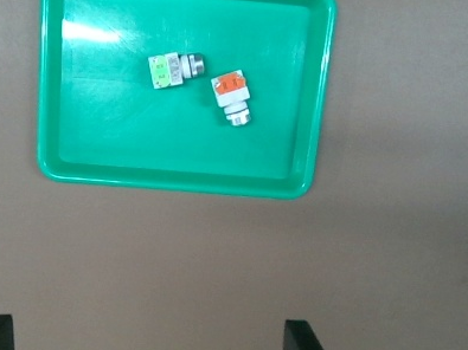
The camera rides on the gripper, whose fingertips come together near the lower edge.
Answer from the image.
Does the green tray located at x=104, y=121 appear on the left or right relative to the tool tip?

left

camera image wise should i go up or down to be aiming at the green tray

up

how far is the green tray in front of gripper along the direction its pointing

414 millimeters

